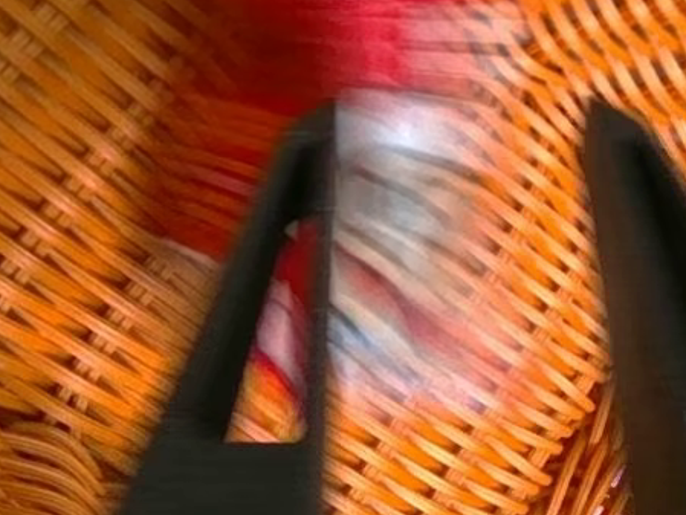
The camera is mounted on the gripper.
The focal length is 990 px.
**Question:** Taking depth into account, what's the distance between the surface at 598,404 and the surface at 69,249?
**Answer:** It comes to 0.151 meters.

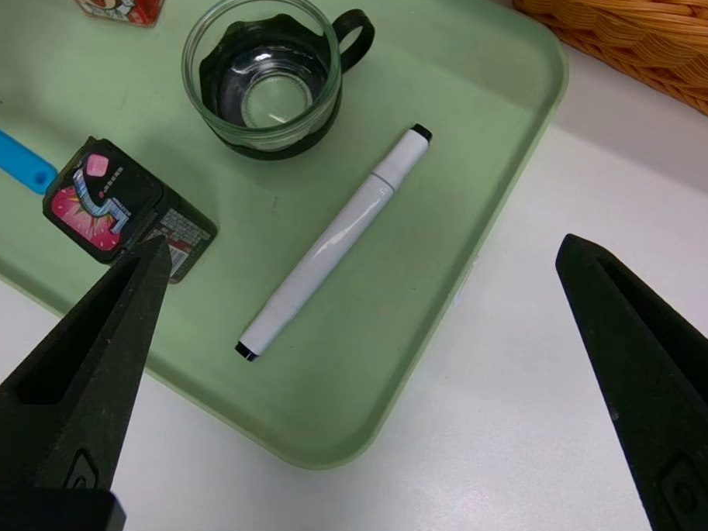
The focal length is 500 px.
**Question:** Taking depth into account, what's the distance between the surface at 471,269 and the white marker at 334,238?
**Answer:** It comes to 0.076 meters.

